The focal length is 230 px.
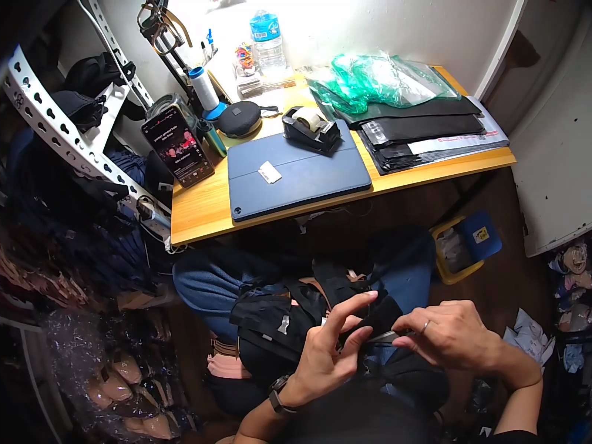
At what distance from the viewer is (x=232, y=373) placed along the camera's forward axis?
0.324 metres

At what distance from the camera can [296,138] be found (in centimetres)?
39.3

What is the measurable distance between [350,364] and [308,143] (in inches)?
13.64

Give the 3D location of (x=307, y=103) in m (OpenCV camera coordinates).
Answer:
(0.020, -0.271, 0.470)

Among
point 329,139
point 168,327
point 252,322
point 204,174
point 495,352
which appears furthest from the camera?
point 168,327

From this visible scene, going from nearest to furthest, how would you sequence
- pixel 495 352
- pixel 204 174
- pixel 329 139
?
pixel 495 352
pixel 329 139
pixel 204 174

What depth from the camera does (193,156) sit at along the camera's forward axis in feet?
1.237

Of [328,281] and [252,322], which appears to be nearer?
[252,322]

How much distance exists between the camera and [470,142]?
367 mm

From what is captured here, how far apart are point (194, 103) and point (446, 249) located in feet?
2.910

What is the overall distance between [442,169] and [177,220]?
52.3 centimetres

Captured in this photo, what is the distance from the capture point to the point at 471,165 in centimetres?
36.4

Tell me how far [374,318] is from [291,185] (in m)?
0.240

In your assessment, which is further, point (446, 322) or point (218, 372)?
point (218, 372)

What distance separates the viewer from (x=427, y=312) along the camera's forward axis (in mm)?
196

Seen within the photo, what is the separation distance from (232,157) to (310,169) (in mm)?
158

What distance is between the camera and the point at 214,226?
0.379m

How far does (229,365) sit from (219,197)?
1.003 feet

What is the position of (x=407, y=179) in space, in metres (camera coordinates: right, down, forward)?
(0.198, -0.078, 0.365)

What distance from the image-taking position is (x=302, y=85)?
1.630 feet

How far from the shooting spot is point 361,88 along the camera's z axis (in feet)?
1.345

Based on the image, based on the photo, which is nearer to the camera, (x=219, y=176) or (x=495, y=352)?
(x=495, y=352)

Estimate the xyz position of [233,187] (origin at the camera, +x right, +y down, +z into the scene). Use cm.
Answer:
(-11.0, -6.0, 38.9)
